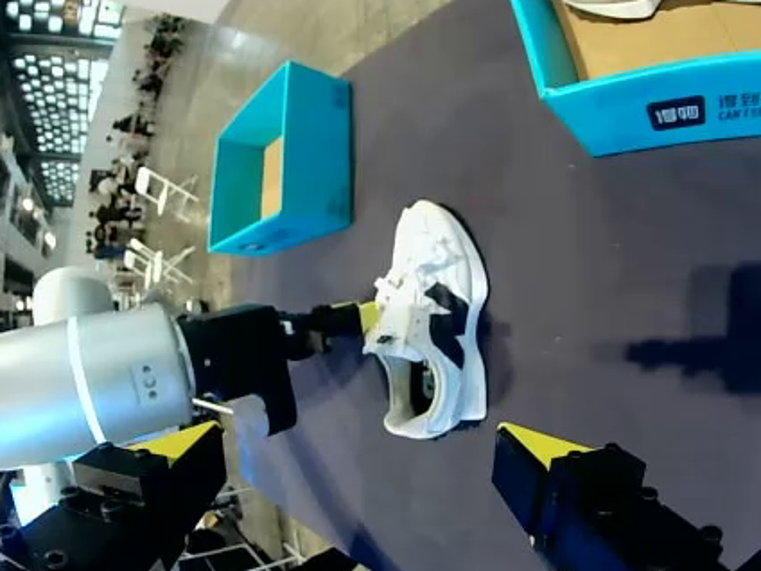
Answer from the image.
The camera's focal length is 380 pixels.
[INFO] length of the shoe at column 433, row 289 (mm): 280
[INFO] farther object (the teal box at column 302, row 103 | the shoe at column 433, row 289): teal box
